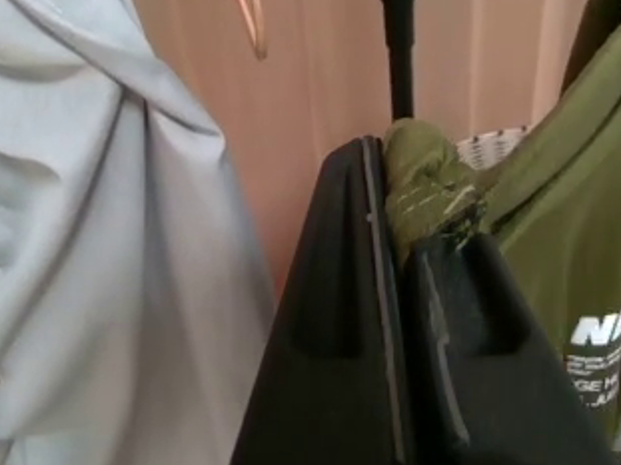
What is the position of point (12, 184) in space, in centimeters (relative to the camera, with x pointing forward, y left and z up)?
(30.2, 13.7, 2.3)

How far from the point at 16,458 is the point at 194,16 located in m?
0.401

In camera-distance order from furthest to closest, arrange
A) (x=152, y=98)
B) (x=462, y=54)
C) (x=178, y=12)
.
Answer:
(x=462, y=54), (x=178, y=12), (x=152, y=98)

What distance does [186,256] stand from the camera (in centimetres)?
30.8

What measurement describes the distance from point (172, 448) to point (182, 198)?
0.899 ft

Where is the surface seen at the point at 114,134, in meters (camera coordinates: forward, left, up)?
(0.259, 0.078, 0.039)

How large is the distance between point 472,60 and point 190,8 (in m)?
0.458

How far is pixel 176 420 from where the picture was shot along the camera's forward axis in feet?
1.483

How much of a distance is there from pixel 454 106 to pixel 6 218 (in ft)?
2.373

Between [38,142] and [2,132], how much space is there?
0.051 feet

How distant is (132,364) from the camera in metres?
0.379

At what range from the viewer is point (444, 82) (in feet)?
2.901

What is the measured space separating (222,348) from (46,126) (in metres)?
0.159

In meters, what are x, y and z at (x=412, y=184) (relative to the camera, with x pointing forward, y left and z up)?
(0.109, -0.017, 0.008)

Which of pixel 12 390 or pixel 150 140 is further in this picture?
pixel 12 390

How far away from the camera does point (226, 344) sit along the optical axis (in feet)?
1.172

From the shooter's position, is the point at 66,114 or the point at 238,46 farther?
the point at 238,46

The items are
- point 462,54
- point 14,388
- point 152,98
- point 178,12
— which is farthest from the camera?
point 462,54

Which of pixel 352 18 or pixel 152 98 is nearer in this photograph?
pixel 152 98

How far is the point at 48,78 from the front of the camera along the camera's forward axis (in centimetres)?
24.4

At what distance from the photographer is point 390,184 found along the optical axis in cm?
11.3

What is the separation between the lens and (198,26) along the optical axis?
0.615 meters

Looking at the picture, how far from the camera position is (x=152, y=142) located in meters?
0.265
